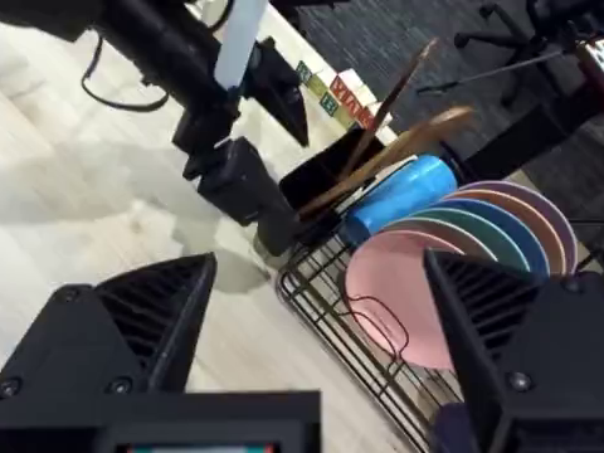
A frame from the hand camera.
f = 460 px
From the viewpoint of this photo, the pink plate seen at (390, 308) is 54 cm away.
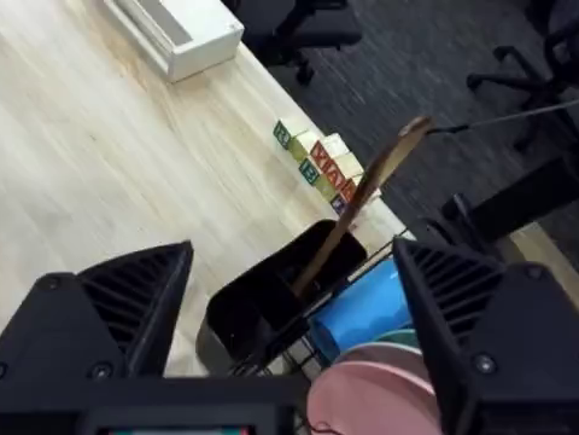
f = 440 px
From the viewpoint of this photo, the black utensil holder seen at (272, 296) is 41 cm away.
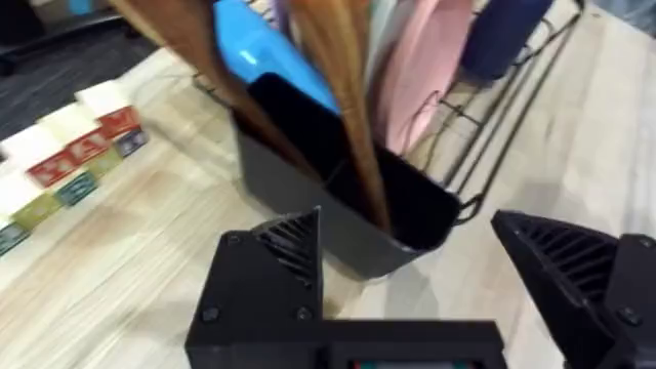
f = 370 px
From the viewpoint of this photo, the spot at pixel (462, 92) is 47 cm away.
